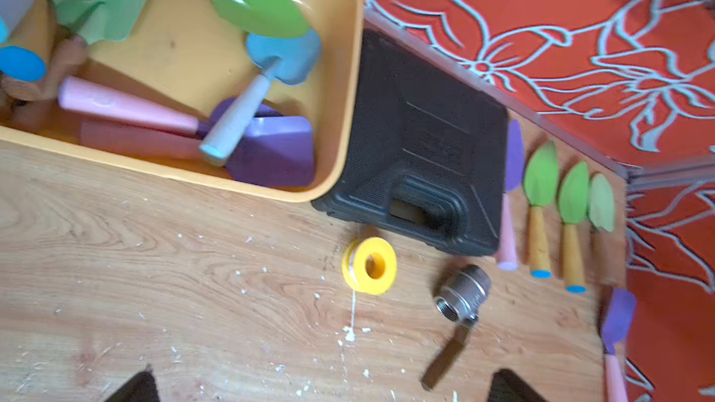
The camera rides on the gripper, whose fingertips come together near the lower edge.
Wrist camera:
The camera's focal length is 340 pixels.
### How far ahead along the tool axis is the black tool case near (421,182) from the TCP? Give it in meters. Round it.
0.27

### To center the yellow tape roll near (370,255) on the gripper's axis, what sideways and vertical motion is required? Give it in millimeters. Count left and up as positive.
(-58, -145)

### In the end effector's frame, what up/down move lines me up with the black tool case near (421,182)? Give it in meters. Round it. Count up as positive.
-0.06

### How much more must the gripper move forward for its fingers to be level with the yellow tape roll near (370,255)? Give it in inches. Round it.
10

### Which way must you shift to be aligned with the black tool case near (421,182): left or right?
right

